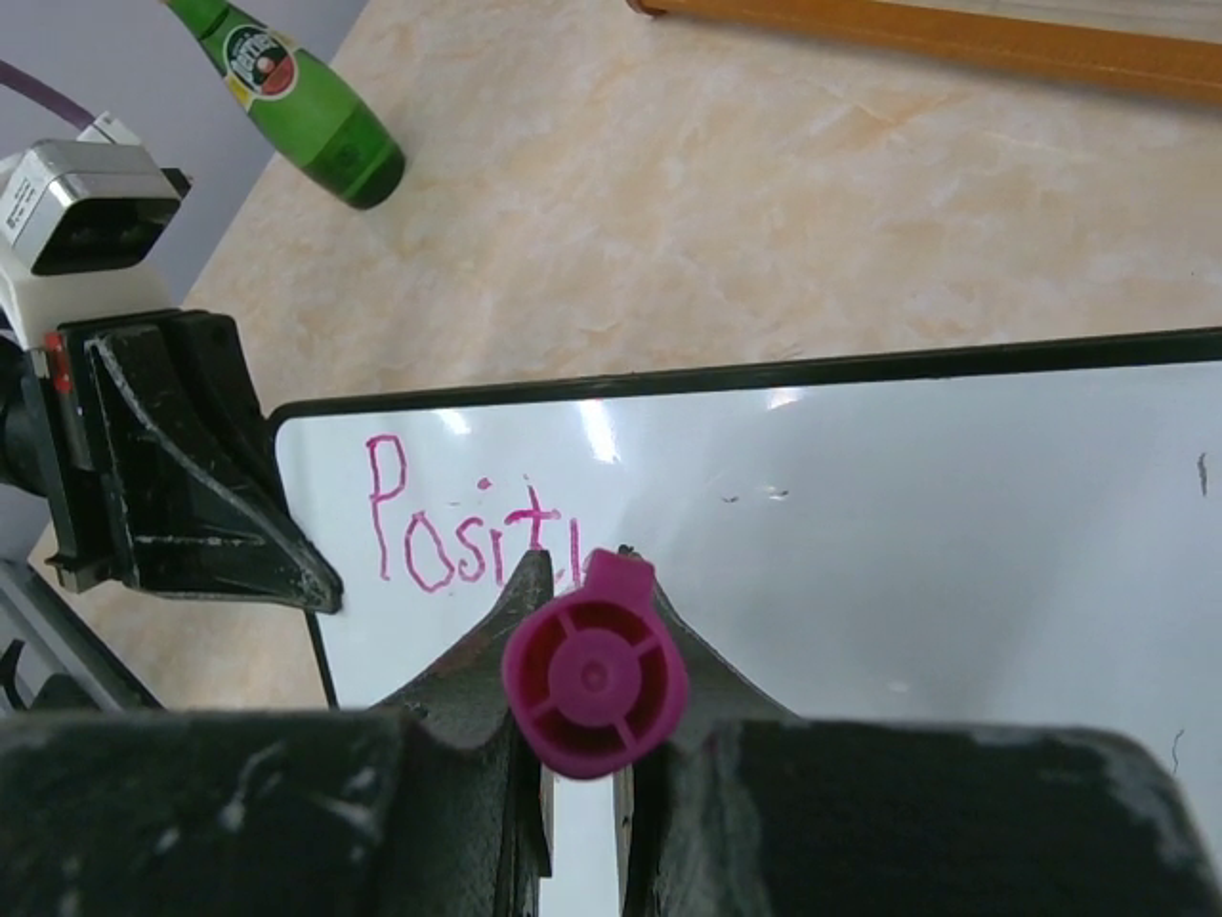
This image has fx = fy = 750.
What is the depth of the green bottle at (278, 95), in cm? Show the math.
True span ≈ 5.7 cm
Edge pixels: (255, 119), (315, 58)
Span in the image = √((315 - 255)² + (119 - 58)²) = 86 px
Distance = focal length × true span / span in the image = 750 × 5.7 / 86 = 49.7 cm
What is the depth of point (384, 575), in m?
0.257
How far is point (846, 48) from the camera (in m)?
0.397
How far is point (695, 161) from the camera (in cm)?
41.9
